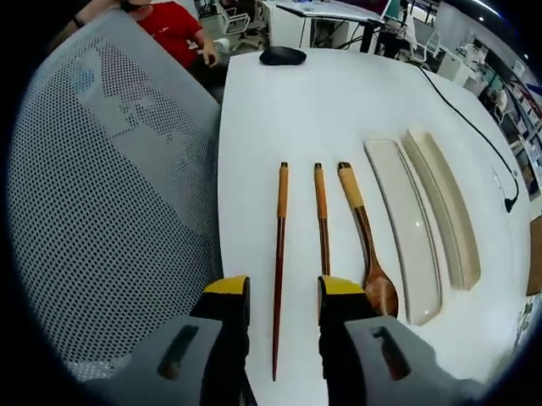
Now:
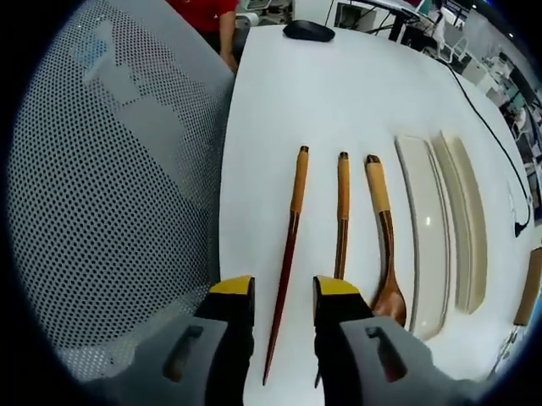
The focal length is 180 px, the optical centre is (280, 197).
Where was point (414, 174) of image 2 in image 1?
[385, 172]
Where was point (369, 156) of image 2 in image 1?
[340, 163]
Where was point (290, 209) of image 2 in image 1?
[277, 215]
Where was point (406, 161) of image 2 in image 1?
[377, 161]
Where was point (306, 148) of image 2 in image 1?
[285, 164]
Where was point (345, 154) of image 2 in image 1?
[319, 164]
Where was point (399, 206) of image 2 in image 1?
[373, 201]
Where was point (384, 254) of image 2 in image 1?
[364, 243]
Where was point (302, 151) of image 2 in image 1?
[283, 167]
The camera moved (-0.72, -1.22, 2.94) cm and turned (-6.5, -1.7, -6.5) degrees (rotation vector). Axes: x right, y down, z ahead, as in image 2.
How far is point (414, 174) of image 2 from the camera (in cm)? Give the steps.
Match in image 1: (385, 172)
Lens distortion: too large to triangulate
Depth by eye ~ 15.1 cm
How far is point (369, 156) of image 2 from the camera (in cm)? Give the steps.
Match in image 1: (340, 163)
Lens distortion: too large to triangulate
Depth by eye ~ 15.4 cm
